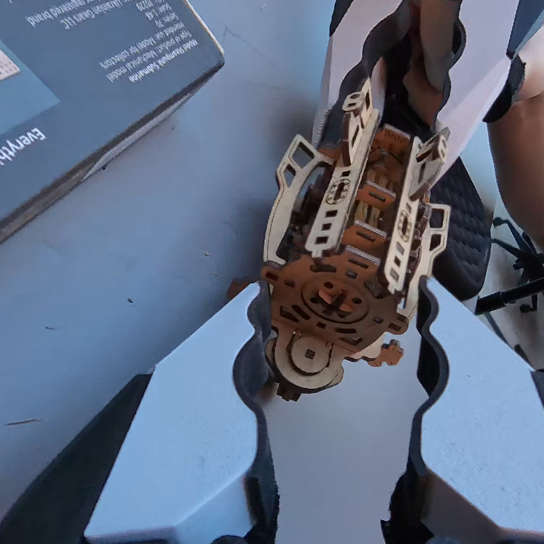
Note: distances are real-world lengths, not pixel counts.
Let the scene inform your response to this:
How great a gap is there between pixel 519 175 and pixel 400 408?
25.9 centimetres

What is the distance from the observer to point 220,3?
0.236 m

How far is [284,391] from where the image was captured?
0.159 m

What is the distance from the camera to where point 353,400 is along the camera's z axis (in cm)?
21.0

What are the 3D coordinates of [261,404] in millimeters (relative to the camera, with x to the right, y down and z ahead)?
(-2, 57, 174)

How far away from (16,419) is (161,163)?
0.103 m

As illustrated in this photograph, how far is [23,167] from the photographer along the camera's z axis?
109 mm

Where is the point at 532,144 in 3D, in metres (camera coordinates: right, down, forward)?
(0.220, -0.106, 0.330)

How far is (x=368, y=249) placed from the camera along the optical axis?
13.7cm

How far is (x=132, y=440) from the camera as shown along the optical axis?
80 mm

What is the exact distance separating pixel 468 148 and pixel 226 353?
1.461 feet

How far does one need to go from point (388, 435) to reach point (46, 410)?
0.167m

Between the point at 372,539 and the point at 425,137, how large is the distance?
25.7cm

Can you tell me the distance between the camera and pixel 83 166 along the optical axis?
122mm

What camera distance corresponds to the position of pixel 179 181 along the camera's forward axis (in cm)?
18.4

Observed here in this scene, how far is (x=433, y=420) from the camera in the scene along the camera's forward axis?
0.073 meters

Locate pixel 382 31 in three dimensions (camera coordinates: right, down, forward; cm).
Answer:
(5.6, -11.4, 20.9)
